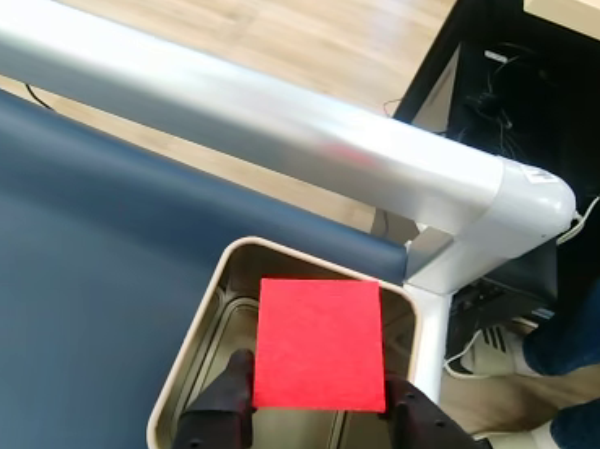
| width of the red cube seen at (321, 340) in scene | 3.8 centimeters |
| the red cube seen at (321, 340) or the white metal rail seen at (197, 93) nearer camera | the red cube |
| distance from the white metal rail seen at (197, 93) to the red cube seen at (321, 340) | 11.7 centimeters |
